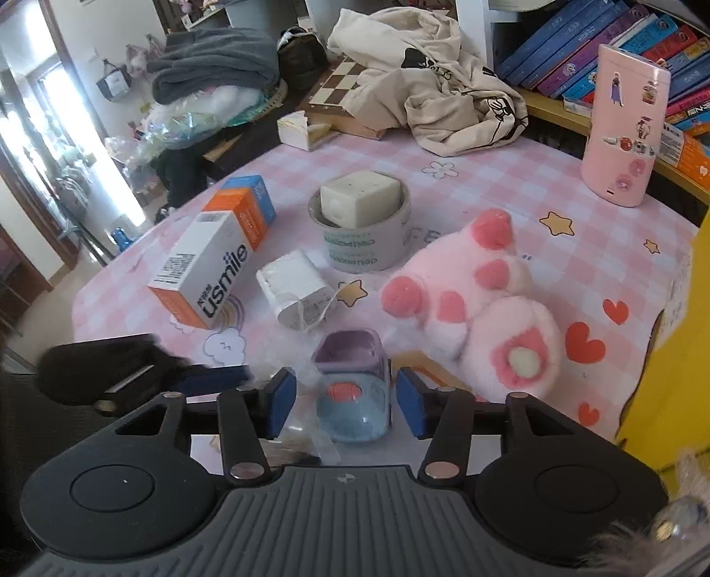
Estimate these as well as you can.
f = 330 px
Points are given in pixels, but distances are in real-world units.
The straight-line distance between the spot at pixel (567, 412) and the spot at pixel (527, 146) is 13 in.
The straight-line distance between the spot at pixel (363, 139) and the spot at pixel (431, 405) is 16 in.
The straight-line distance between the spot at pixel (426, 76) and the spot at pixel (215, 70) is 13 in.
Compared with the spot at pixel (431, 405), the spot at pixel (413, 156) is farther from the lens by 11 in.
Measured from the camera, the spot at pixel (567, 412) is 6 in away.
